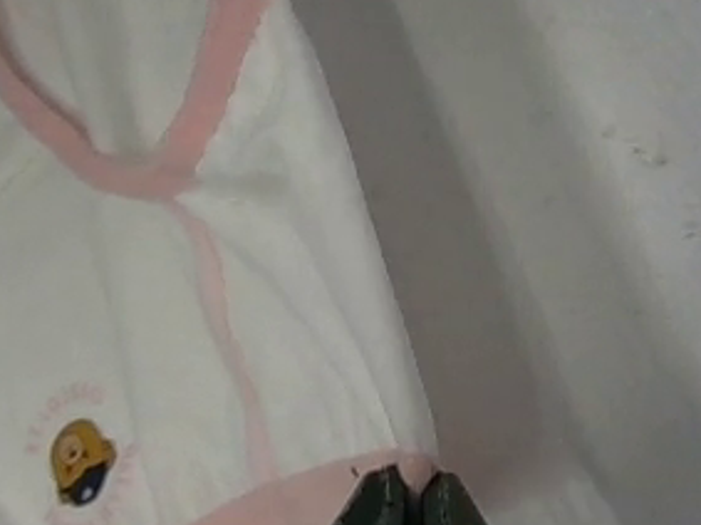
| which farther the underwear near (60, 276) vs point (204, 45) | The underwear near (60, 276). |
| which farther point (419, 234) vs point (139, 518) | Point (139, 518). |
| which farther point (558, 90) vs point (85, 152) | Point (85, 152). |
